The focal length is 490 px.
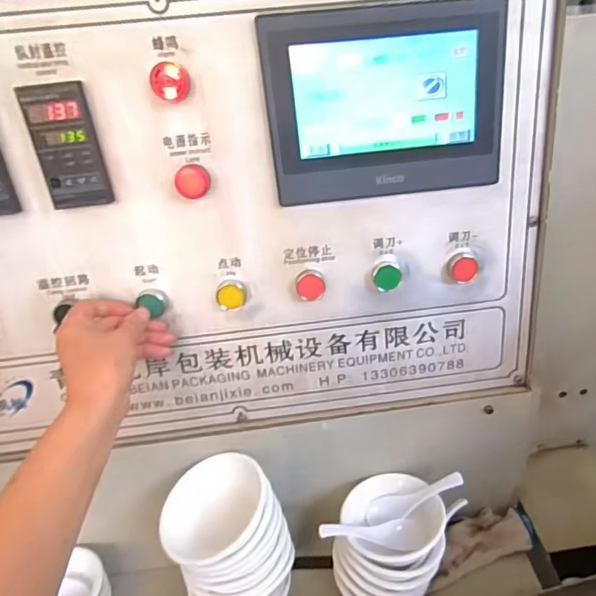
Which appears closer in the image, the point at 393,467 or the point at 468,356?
the point at 468,356

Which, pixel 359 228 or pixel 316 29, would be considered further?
pixel 359 228

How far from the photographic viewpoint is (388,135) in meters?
0.425

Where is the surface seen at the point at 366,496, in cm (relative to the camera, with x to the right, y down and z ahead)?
(8.0, 23.0, 55.1)

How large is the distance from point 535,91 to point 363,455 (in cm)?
44.2

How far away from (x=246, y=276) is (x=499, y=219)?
250mm

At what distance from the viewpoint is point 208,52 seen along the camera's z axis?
40.3 centimetres

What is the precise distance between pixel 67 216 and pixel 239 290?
0.160 meters

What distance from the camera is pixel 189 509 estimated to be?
500mm

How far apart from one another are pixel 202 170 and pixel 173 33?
104 millimetres

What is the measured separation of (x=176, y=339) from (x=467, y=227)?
0.300 m

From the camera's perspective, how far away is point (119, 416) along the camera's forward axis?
38.2 cm

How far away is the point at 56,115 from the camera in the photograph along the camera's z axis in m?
0.406

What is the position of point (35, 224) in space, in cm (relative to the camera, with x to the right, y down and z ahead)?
(-22.7, -6.3, 44.4)

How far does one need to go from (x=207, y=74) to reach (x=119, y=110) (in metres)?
0.077

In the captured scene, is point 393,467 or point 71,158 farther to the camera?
point 393,467

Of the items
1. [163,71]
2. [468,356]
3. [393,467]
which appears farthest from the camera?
[393,467]

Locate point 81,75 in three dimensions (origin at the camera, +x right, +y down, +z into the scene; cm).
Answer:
(-17.0, -17.5, 40.4)

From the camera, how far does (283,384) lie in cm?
51.6

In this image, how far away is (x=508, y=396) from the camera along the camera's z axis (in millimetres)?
534

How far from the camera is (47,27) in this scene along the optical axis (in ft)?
1.283

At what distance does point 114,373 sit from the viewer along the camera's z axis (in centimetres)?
38.2

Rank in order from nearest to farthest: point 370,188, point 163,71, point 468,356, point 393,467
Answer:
point 163,71
point 370,188
point 468,356
point 393,467
